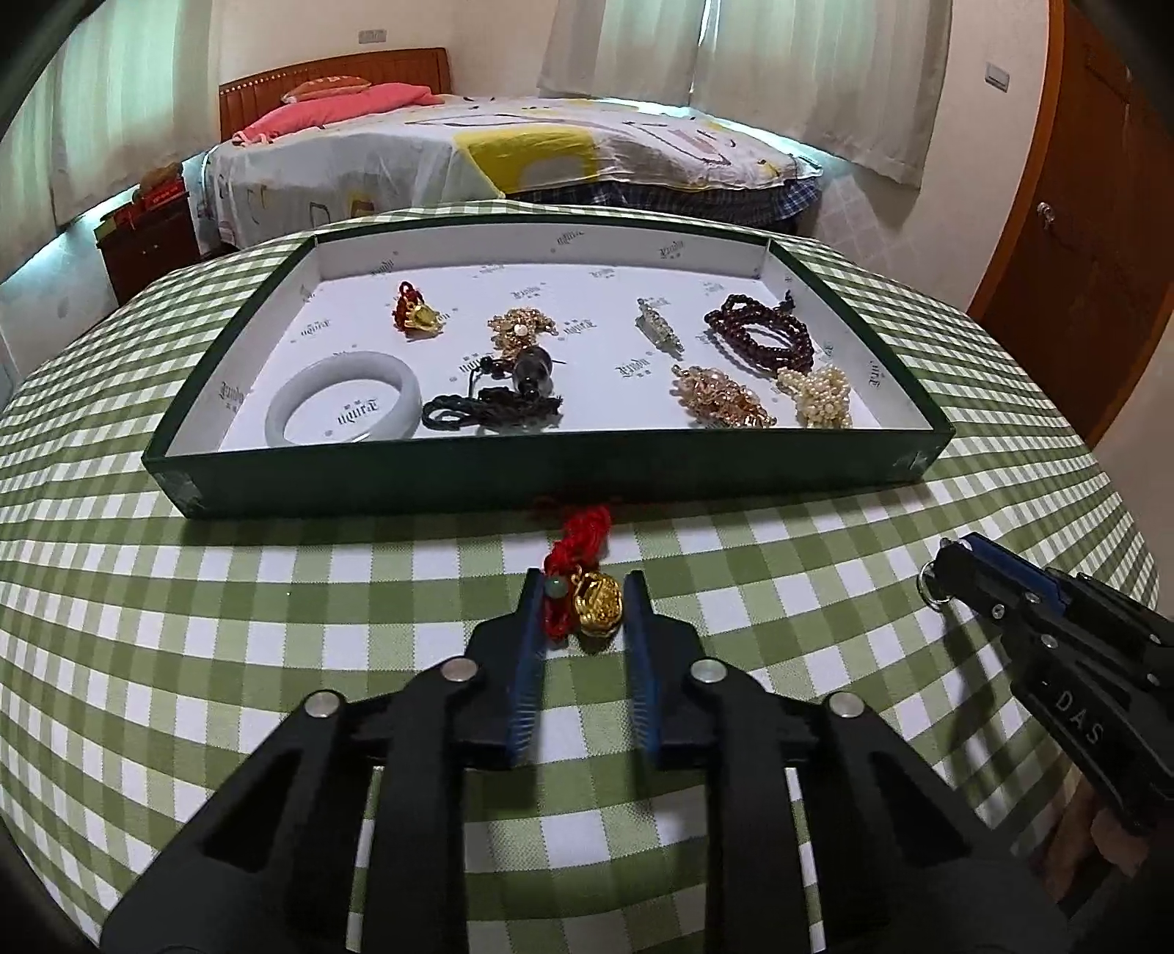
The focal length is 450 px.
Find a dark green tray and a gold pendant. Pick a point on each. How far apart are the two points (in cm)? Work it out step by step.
Dark green tray: at (515, 479), depth ≈ 13.5 cm
Gold pendant: at (587, 588), depth ≈ 12.2 cm
Difference across the image ≈ 3.7 cm
Depth difference = 13.5 − 12.2 = 1.3 cm
Total distance = √(difference across the image² + depth difference²) = √(3.7² + 1.3²) = 3.9 cm
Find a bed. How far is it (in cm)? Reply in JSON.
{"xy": [515, 153], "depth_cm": 42.9}
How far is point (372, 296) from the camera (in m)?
0.24
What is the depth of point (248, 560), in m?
0.12
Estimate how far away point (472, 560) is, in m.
0.14
